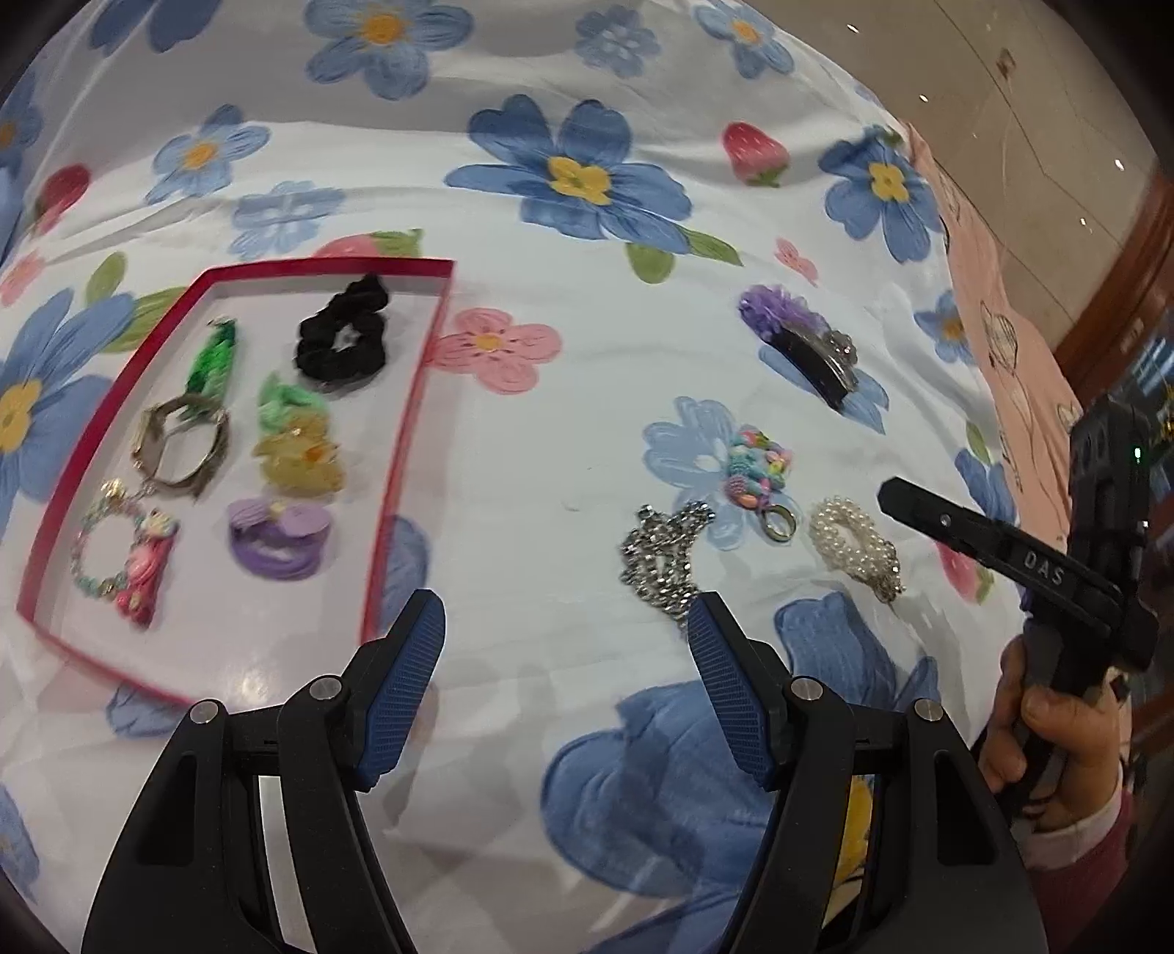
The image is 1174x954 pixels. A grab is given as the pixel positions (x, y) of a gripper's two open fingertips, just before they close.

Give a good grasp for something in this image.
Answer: [[286, 339], [404, 330]]

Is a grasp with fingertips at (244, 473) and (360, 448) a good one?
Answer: Yes

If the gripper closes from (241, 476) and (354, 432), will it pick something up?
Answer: Yes

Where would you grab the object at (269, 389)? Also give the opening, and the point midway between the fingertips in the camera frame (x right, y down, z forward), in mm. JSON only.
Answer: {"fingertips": [[296, 508], [305, 382]], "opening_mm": 81, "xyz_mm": [-134, -22, 199]}

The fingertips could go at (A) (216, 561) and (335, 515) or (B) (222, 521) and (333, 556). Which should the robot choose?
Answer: B

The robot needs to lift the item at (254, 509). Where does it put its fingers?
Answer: [[216, 514], [346, 553]]

